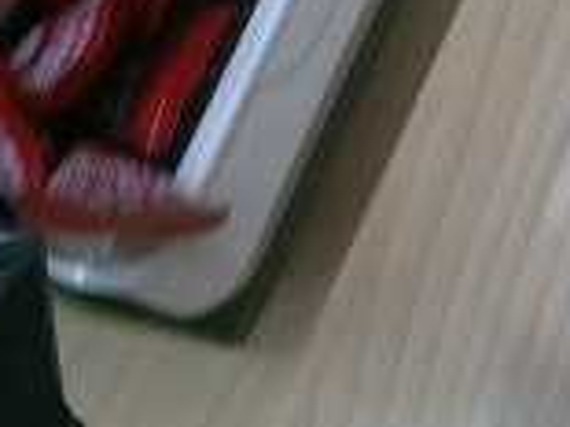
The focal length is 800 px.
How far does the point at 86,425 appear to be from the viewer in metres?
0.23

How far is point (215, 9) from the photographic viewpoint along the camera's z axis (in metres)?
0.16

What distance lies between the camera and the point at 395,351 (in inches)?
6.76

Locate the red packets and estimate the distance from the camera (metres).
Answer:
(123, 27), 0.155 metres

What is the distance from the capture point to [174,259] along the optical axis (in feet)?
0.49

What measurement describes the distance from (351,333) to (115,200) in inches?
2.68

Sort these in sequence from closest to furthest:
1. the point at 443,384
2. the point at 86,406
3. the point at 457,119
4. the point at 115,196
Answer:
the point at 115,196, the point at 443,384, the point at 457,119, the point at 86,406

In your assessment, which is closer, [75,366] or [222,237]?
[222,237]

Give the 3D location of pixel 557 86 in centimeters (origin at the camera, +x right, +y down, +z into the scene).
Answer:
(6.0, -2.8, 17.1)

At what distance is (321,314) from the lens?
18.9cm

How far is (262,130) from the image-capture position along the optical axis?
0.15 meters

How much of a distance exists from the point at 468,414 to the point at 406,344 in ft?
0.07

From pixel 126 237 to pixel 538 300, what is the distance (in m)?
0.08

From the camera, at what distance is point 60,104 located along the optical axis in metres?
0.15

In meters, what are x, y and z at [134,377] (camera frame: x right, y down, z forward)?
(-0.041, 0.045, 0.224)

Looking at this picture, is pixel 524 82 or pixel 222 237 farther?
pixel 524 82

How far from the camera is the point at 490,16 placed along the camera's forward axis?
191 mm

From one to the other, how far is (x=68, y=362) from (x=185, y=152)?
122 mm
